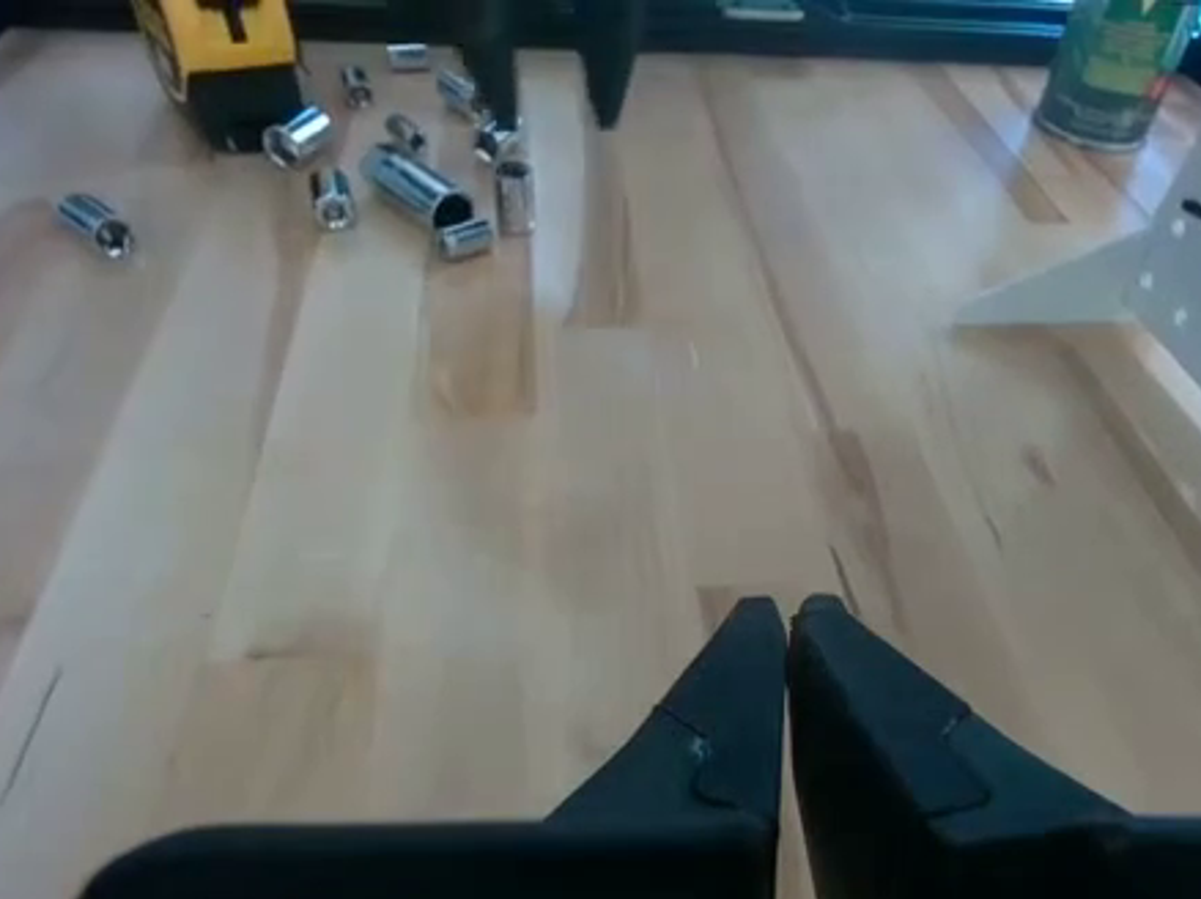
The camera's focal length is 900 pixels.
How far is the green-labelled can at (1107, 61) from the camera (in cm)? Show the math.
True span: about 5.9 cm
Edge pixels: (1062, 46), (1166, 82)
Apparent span = sqrt((1166 - 1062)^2 + (82 - 46)^2) = 110 px
Distance = focal length * true span / apparent span = 900 * 5.9 / 110 = 48.3 cm
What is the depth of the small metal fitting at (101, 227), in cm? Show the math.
True span: about 3.2 cm
Edge pixels: (67, 198), (129, 251)
Apparent span = sqrt((129 - 67)^2 + (251 - 198)^2) = 82 px
Distance = focal length * true span / apparent span = 900 * 3.2 / 82 = 35.1 cm
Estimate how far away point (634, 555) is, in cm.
26.9
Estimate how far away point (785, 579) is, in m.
0.268
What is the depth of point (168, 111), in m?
0.432
